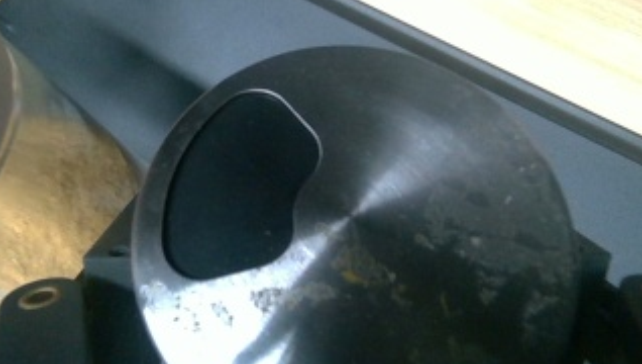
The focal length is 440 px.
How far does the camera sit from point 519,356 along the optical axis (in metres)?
0.065

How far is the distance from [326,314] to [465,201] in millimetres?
29

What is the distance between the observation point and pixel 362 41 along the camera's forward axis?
24.3cm

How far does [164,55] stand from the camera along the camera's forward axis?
228 millimetres

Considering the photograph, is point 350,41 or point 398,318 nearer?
point 398,318

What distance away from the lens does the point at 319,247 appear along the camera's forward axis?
69 mm

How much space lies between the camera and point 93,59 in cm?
22.5

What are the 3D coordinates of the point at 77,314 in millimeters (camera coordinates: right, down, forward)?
(-36, 20, 62)

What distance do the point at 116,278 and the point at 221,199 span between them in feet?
0.076

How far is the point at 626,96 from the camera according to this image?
0.243m

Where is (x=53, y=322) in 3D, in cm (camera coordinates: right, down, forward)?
(-3.9, 2.0, 6.0)

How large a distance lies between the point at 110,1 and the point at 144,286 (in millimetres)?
228

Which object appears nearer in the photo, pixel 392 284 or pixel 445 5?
pixel 392 284

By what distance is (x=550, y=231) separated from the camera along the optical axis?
72 millimetres

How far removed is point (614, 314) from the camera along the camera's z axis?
73mm

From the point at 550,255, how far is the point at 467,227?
13 millimetres

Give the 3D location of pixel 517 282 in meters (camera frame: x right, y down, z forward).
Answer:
(0.029, 0.015, 0.069)

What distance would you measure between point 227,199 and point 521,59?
22.6 centimetres

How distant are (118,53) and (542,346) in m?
0.233

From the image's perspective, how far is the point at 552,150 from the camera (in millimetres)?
227
